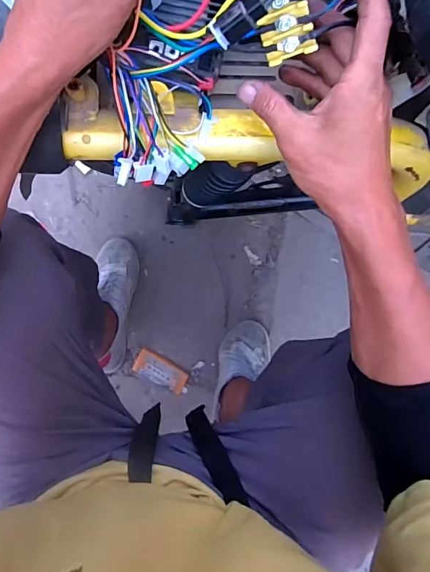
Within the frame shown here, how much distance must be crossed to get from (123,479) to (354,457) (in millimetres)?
250

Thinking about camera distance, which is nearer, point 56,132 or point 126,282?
point 56,132

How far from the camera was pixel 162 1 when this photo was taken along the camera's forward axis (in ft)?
1.02

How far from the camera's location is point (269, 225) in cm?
92.1

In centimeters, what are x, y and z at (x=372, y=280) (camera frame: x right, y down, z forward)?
(11.2, -0.8, 33.2)

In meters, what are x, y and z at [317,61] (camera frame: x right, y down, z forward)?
(0.082, -0.184, 0.330)

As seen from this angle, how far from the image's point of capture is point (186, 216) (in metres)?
0.69

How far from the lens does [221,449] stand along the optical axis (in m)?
0.56

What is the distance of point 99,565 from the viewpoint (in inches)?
11.43

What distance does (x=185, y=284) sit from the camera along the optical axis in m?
0.93

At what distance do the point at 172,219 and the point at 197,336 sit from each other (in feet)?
1.07

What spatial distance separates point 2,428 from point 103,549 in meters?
0.20

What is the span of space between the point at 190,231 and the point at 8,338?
556mm

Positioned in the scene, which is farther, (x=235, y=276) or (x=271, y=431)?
(x=235, y=276)

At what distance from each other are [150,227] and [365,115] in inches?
26.15

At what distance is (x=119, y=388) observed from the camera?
90.1 centimetres

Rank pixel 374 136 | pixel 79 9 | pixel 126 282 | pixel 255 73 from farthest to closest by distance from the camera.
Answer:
pixel 126 282, pixel 255 73, pixel 374 136, pixel 79 9

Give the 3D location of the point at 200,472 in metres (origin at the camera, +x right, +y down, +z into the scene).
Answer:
(-0.023, 0.208, 0.533)

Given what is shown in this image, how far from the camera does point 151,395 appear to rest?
90.8 cm

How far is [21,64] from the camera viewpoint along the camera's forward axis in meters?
0.22

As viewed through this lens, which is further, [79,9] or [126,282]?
[126,282]

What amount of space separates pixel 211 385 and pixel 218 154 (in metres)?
0.65

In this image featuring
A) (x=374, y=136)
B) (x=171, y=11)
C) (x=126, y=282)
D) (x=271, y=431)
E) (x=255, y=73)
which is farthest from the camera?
(x=126, y=282)
